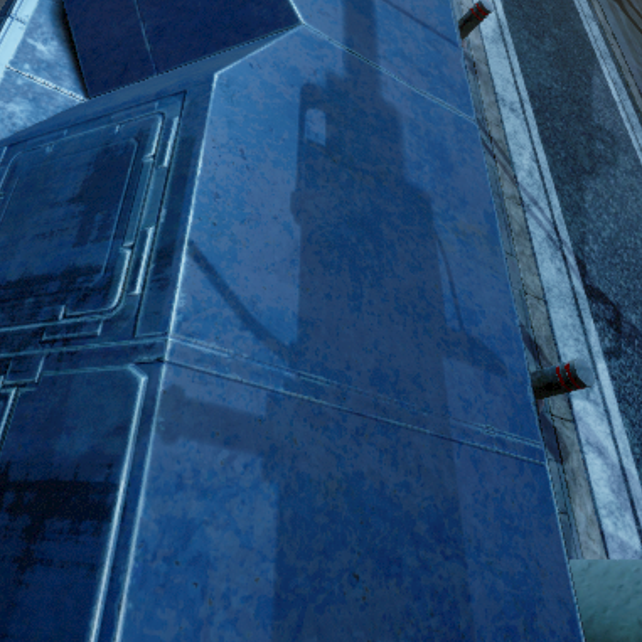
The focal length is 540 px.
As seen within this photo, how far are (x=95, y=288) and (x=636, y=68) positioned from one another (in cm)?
1369

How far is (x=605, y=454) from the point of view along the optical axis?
5684 millimetres

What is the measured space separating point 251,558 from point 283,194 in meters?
0.90

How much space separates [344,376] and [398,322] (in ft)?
0.92

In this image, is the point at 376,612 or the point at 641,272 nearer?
the point at 376,612

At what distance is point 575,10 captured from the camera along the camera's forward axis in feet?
37.1

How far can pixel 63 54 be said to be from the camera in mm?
2153

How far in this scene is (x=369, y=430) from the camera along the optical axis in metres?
1.38

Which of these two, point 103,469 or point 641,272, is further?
point 641,272

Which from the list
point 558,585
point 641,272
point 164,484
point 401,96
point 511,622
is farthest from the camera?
point 641,272

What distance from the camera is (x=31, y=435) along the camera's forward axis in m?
1.13

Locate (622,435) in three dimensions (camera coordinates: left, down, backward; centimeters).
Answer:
(-285, 104, -598)

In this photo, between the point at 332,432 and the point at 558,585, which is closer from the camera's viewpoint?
the point at 332,432

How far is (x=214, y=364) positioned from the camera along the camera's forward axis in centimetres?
118

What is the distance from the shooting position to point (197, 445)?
1.09 meters

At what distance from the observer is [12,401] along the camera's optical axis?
1182 millimetres

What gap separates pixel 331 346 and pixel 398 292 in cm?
34

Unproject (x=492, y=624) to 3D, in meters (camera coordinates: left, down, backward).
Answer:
(-0.37, 0.67, -1.40)

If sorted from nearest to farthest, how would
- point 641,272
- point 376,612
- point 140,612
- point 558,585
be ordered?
point 140,612 → point 376,612 → point 558,585 → point 641,272

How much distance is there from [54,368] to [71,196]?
55 cm

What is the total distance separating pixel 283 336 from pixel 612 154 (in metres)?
9.40

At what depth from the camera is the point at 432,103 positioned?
7.13 feet

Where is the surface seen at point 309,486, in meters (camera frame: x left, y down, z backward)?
(0.04, 0.34, -1.22)
